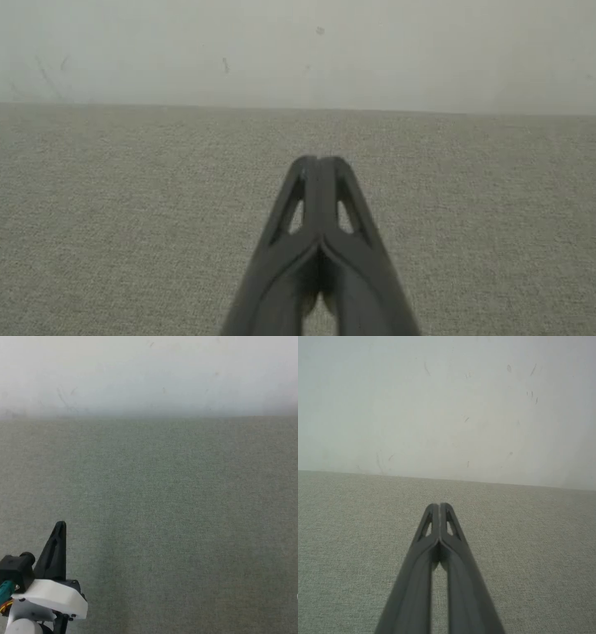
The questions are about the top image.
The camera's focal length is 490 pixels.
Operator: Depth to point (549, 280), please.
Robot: 275 mm
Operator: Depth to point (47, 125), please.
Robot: 476 mm
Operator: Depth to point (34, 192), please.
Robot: 376 mm
